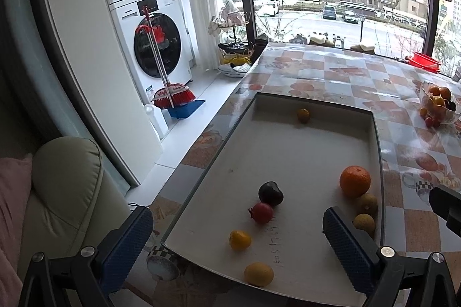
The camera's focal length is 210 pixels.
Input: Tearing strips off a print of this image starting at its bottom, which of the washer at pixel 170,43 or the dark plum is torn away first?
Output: The dark plum
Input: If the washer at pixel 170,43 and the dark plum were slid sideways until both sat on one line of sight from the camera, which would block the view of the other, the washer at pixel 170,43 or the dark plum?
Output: The dark plum
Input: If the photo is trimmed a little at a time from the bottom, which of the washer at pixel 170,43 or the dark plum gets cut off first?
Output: The dark plum
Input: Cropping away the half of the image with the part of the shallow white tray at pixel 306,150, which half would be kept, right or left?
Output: Left
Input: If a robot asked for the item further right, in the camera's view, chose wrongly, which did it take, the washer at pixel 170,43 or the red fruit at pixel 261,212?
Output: The washer
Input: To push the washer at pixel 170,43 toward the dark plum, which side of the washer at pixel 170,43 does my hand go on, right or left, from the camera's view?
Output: Left
